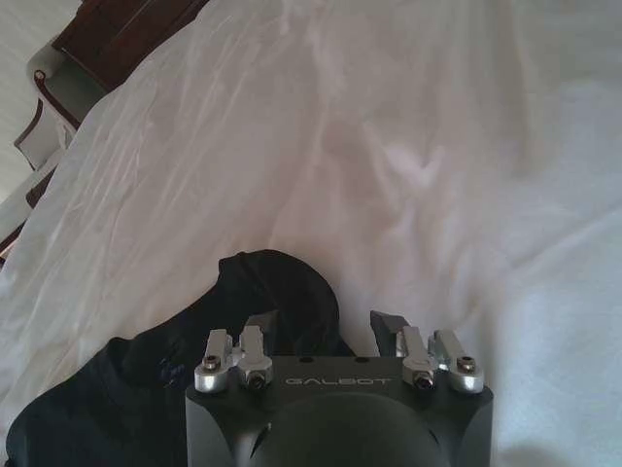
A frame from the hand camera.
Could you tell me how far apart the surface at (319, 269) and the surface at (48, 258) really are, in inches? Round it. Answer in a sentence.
The real-world distance between the surface at (319, 269) and the surface at (48, 258) is approximately 26 in.

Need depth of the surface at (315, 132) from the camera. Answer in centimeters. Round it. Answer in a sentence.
The distance between the lens and the surface at (315, 132) is 40 cm.

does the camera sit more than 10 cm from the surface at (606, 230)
yes

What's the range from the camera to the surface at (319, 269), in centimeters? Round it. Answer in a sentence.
The estimated depth of the surface at (319, 269) from the camera is 30 cm.

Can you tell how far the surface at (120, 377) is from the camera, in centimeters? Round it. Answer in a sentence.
The distance between the lens and the surface at (120, 377) is 36 cm.

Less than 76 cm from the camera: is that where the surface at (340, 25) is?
yes

